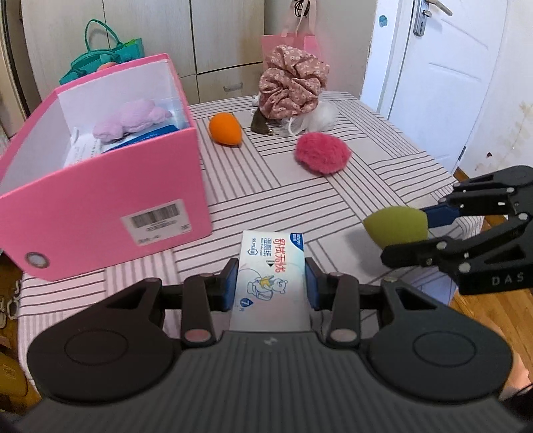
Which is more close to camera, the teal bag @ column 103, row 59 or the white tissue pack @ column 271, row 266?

The white tissue pack.

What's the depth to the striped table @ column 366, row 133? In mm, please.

369 millimeters.

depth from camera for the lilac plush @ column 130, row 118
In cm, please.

28.6 centimeters.

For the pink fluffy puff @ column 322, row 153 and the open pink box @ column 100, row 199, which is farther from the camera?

The pink fluffy puff.

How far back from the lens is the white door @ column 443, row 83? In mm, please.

710 millimeters.

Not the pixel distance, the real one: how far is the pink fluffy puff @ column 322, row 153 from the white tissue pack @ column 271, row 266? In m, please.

0.168 meters.

